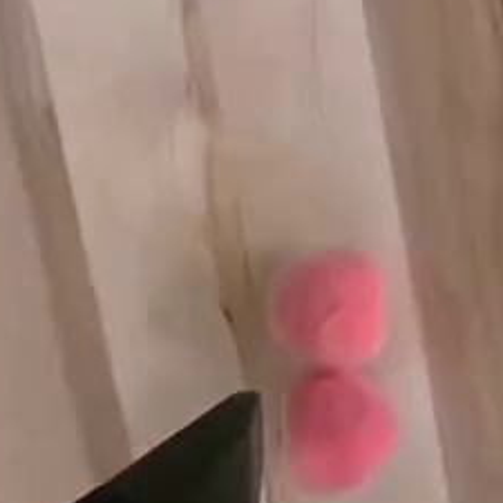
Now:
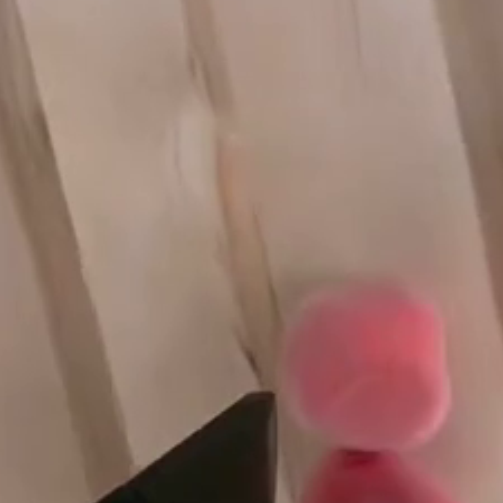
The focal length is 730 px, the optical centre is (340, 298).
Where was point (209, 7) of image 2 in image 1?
[205, 46]
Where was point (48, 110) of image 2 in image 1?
[59, 112]
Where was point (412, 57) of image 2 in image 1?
[356, 97]
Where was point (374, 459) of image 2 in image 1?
[335, 374]
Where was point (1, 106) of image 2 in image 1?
[14, 104]
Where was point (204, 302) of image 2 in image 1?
[189, 270]
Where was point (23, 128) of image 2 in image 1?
[34, 124]
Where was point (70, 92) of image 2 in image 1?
[81, 99]
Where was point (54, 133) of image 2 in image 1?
[64, 130]
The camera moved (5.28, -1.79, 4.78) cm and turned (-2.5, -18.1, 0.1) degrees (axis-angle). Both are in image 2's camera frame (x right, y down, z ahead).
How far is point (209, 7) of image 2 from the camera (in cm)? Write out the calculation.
In image 1: (205, 46)
Lens distortion: small
With the camera's turn undone = (205, 46) rotated by (2.5, 18.1, -0.1) degrees = (437, 12)
Parallax in x = 437 - 209 = 228 px
Pixels from centre = 437 - 340 = 97 px
Depth = (focal length * move right - pixels from centre * move ahead) / parallax = (730 * 5.28 - 97 * 4.78) / 228 = (3854.4 - 463.66) / 228 = 3390.74 / 228 = 14.9 cm
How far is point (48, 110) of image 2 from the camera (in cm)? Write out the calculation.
In image 1: (59, 112)
Lens distortion: small
With the camera's turn undone = (59, 112) rotated by (2.5, 18.1, -0.1) degrees = (300, 91)
Parallax in x = 300 - 48 = 252 px
Pixels from centre = 300 - 340 = -40 px
Depth = (focal length * move right - pixels from centre * move ahead) / parallax = (730 * 5.28 - (-40) * 4.78) / 252 = (3854.4 - (-191.2)) / 252 = 4045.6 / 252 = 16.1 cm
